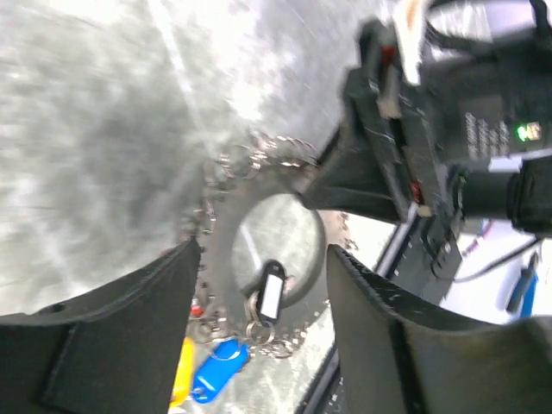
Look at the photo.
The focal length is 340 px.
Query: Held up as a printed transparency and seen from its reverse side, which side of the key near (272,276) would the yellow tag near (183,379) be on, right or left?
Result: right
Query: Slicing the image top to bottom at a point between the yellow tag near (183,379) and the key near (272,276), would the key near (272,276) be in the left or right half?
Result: right
